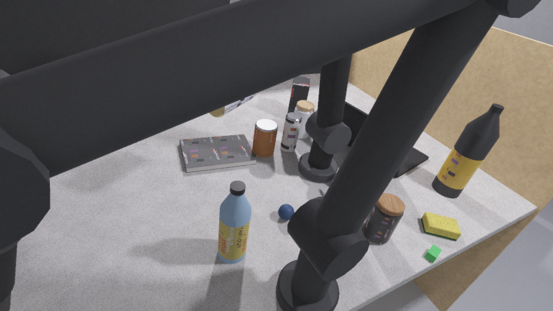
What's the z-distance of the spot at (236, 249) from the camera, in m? The distance from the camera to the spot at (236, 249) comes out to 0.655 metres.
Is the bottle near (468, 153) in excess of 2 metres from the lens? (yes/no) No
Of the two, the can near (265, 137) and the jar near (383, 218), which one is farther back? Seen from the camera, of the can near (265, 137) and the jar near (383, 218) the further one is the can.
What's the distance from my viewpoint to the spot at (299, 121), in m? The camera is separated from the spot at (299, 121) by 0.984 metres.
